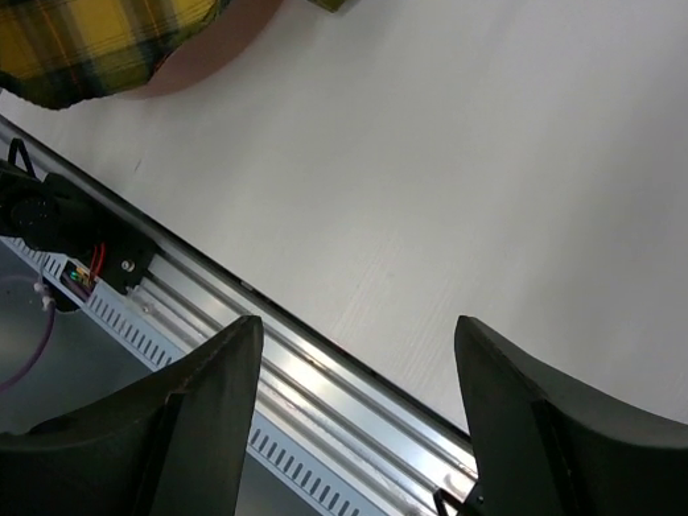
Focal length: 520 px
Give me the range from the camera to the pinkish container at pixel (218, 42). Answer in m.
It's 0.581 m away.

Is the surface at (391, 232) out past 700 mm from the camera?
No.

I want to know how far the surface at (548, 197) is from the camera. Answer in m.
It's about 0.432 m away.

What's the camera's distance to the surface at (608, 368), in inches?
Looks like 15.8 in.

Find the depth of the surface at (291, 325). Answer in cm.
51.5 cm or so.

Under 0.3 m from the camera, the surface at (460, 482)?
No.

